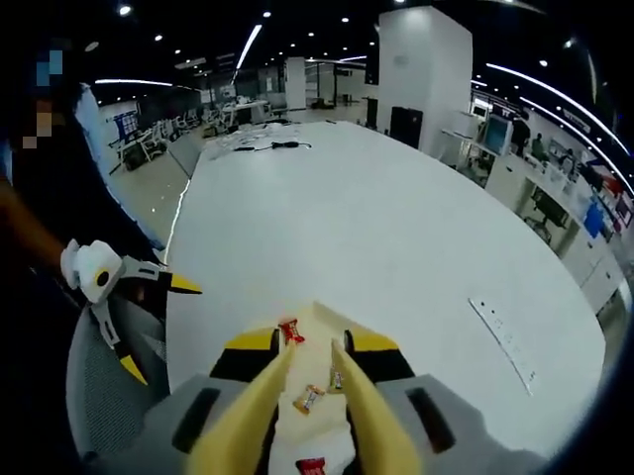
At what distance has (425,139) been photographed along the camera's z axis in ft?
7.24

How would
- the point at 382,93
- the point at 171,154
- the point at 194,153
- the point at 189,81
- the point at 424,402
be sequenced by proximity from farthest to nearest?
the point at 189,81
the point at 382,93
the point at 194,153
the point at 171,154
the point at 424,402

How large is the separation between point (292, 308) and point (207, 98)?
7.04 metres

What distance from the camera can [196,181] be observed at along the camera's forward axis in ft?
2.50

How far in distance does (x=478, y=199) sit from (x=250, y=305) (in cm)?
87.3

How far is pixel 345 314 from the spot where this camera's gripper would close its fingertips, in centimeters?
22.6

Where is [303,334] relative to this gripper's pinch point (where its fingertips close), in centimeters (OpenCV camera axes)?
(-2.8, 9.5, 17.7)

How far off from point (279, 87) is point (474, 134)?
18.760 feet

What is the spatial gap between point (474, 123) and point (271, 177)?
7.955 ft

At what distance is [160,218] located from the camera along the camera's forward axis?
2076 mm

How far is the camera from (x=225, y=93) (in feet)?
15.76

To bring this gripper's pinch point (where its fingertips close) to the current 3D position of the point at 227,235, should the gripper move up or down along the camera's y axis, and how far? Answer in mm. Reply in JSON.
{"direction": "up", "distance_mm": 67}

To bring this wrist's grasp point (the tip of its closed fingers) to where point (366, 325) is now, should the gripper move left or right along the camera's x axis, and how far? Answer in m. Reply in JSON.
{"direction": "right", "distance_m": 0.075}

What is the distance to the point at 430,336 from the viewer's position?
11.43 inches

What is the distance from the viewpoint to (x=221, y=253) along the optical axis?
447mm

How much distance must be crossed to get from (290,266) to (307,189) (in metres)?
0.32

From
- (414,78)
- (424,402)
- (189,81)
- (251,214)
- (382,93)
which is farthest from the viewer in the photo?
(189,81)

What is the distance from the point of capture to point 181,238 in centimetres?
48.9

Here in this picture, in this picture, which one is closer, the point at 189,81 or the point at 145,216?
the point at 145,216

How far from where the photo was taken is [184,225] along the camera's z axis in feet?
1.76

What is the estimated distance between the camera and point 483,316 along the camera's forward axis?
11.73 inches

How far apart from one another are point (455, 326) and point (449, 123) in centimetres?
297.7

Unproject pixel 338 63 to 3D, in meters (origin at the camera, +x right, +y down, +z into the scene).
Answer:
(0.733, -5.407, 4.674)

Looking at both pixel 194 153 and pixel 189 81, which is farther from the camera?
pixel 189 81

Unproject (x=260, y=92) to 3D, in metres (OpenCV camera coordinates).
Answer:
(-1.664, -4.512, 5.065)

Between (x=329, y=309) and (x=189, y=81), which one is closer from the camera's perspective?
(x=329, y=309)

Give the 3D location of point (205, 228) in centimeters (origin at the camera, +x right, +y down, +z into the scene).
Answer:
(-30.1, -3.2, 52.1)
